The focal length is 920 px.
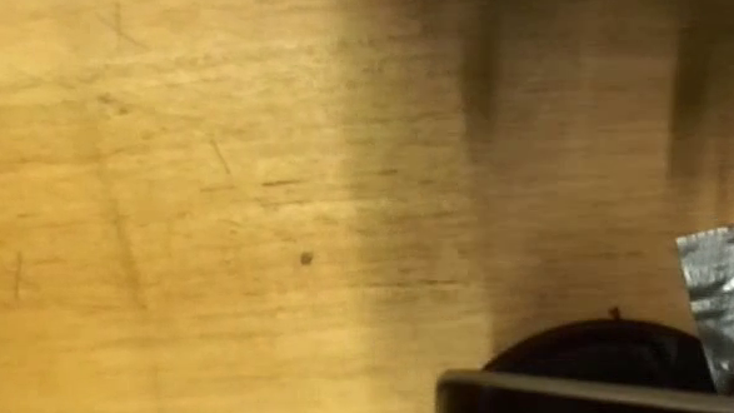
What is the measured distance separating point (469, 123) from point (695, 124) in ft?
0.200

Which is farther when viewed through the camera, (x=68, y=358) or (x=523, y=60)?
(x=68, y=358)

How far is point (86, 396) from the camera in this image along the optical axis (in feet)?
1.003

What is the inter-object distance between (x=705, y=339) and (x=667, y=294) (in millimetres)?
19

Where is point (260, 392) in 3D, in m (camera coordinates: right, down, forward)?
(-0.034, 0.060, 0.295)

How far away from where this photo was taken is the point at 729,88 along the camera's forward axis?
0.239m

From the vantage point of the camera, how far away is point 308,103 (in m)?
0.259

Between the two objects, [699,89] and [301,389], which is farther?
[301,389]

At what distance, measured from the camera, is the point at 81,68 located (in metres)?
0.266

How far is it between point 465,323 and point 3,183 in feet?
0.470

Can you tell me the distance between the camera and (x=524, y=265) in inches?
10.46

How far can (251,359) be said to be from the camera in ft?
0.956

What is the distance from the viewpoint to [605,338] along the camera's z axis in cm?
26.5

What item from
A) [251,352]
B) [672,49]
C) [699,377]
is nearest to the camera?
[672,49]

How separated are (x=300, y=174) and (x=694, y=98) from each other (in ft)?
0.363

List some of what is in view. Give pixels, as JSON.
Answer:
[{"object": "band", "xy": [633, 392]}]

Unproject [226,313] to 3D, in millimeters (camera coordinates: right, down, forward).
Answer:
(-43, 34, 287)

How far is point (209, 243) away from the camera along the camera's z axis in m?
0.279
